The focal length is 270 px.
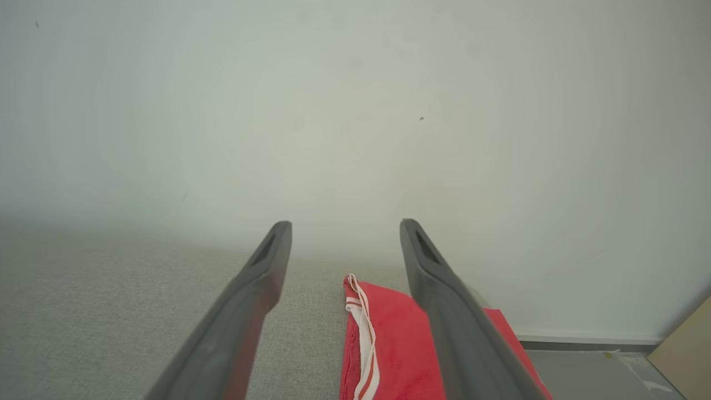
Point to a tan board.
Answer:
[686, 356]

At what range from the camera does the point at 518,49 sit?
39.6 centimetres

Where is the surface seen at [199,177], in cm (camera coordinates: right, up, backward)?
(-27.1, 7.3, -45.9)

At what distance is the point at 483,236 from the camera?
21.01 inches

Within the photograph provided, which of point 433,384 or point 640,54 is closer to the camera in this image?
point 433,384

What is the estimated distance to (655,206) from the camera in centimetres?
52.3

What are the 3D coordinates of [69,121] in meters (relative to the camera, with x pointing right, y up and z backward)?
(-0.463, 0.158, -0.408)

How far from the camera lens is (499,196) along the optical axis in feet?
1.630

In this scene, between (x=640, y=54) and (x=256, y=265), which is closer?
(x=256, y=265)

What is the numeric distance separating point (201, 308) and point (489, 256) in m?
0.519

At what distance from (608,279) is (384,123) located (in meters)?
0.634

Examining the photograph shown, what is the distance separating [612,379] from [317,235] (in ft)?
2.704

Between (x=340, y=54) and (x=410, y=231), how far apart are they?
0.383 metres

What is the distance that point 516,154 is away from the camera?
46.4 cm

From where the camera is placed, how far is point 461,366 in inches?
2.38

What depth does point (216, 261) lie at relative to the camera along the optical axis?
0.347m

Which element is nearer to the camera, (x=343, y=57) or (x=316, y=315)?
(x=316, y=315)

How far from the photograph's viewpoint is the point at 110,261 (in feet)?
1.017
